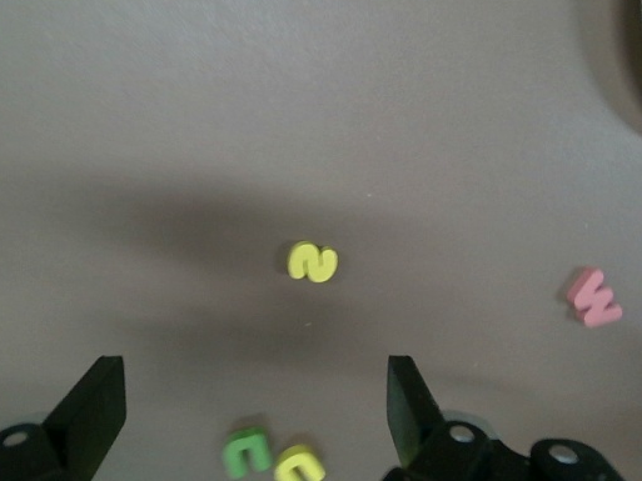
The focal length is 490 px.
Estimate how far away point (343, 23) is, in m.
0.246
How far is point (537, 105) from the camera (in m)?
0.267
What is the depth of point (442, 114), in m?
0.261
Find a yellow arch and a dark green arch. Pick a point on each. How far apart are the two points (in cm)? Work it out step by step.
Yellow arch: pixel (298, 464), depth ≈ 27.6 cm
Dark green arch: pixel (247, 451), depth ≈ 27.7 cm
Difference in the image plane ≈ 3.0 cm
Depth difference = 27.7 - 27.6 = 0.1 cm
Total distance = √(difference in the image plane² + depth difference²) = √(3.0² + 0.1²) = 3.0 cm
